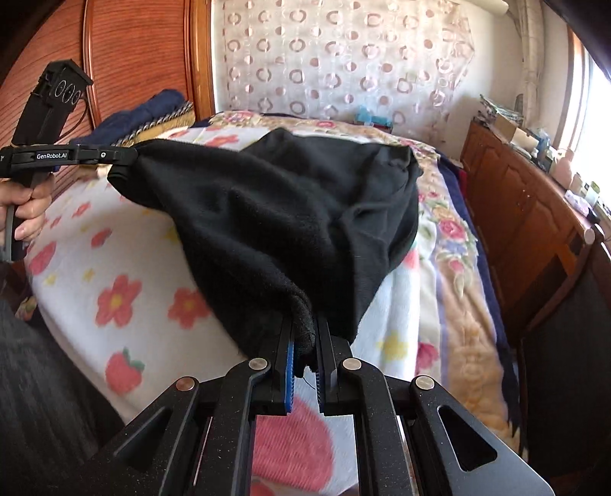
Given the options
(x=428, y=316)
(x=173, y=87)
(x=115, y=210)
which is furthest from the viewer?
(x=173, y=87)

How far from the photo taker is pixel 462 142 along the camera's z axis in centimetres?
159.1

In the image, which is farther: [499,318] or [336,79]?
[336,79]

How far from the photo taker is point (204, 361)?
0.524 feet

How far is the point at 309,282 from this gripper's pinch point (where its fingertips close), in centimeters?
3.4

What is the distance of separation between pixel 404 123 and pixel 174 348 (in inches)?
86.27

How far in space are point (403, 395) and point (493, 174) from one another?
5.696ft

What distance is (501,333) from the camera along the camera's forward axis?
452mm

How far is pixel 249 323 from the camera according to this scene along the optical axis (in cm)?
16.4

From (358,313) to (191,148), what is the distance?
21.3cm

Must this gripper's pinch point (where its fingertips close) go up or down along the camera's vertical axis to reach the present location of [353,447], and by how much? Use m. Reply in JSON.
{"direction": "down", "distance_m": 0.090}

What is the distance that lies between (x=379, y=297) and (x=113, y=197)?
457mm

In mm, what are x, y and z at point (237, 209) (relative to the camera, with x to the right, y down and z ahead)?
(-54, -41, 181)

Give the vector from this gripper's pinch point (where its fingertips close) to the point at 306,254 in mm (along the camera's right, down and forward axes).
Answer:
(0, -40, 30)

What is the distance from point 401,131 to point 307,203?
207.0 cm

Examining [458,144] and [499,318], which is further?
[458,144]

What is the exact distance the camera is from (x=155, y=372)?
146 millimetres

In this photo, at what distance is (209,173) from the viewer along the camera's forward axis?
20.0cm

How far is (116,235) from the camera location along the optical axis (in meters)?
0.247

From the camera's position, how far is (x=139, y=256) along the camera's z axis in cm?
22.4

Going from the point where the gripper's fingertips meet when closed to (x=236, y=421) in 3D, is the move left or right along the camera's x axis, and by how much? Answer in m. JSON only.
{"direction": "left", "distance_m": 0.020}

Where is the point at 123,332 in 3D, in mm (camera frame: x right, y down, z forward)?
(-166, 66, 162)

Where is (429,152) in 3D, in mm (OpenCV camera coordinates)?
(707, -612, 1107)

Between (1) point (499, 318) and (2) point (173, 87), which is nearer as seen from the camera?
(1) point (499, 318)

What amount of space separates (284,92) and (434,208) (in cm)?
180.1

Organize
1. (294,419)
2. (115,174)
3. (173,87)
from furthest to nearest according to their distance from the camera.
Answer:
(173,87)
(115,174)
(294,419)

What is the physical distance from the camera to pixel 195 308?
0.618 ft
